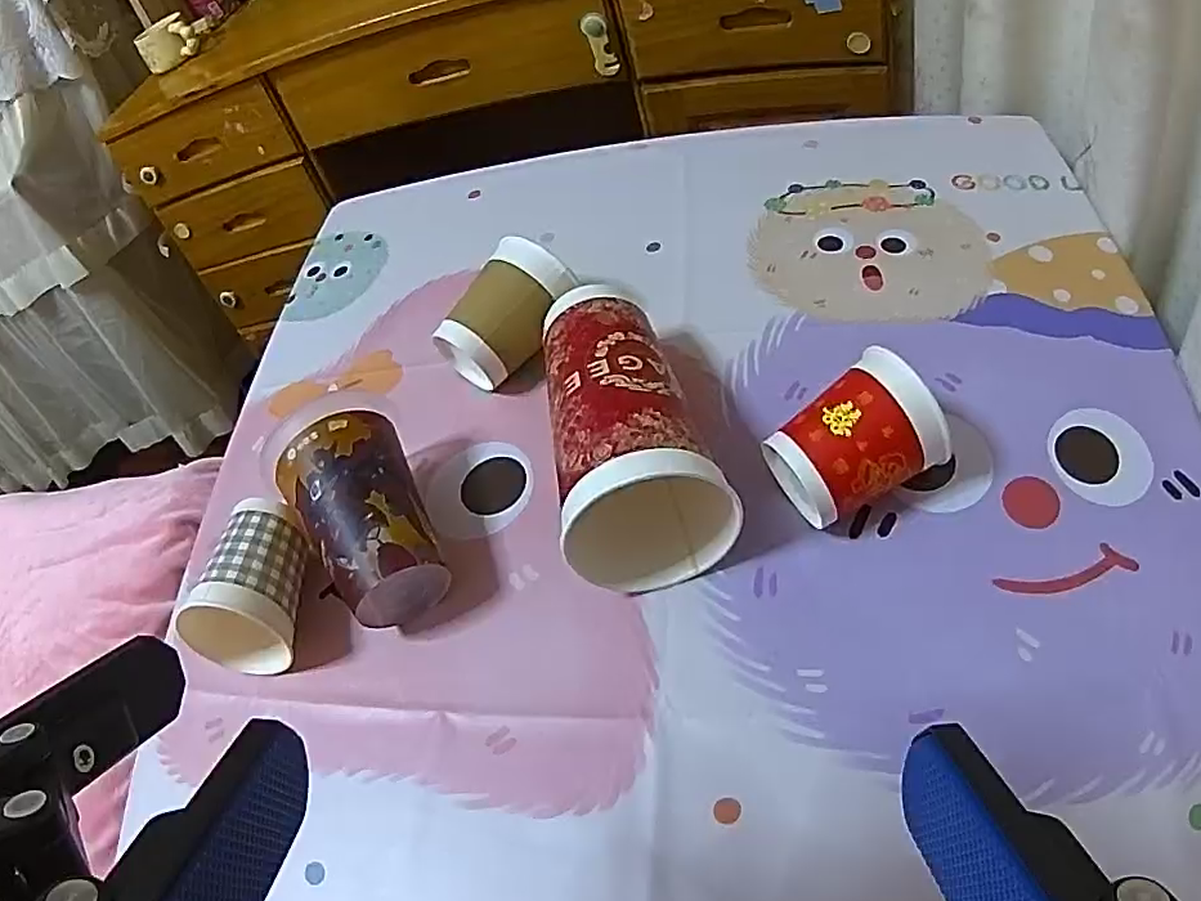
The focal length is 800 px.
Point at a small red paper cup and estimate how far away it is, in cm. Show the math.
Pixel: (875, 426)
Opposite edges: (821, 393), (891, 486)
Span in the image = √((891 − 821)² + (486 − 393)²) = 116 px
Physical span ≈ 5.9 cm
Distance = focal length × physical span / span in the image = 800 × 5.9 / 116 = 40.7 cm
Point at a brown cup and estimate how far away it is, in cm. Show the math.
Pixel: (346, 479)
Opposite edges: (308, 534), (417, 493)
Span in the image = √((417 − 308)² + (534 − 493)²) = 116 px
Physical span ≈ 6.5 cm
Distance = focal length × physical span / span in the image = 800 × 6.5 / 116 = 44.8 cm
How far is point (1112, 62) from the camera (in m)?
0.404
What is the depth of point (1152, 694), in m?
0.324
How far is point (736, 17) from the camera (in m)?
0.852
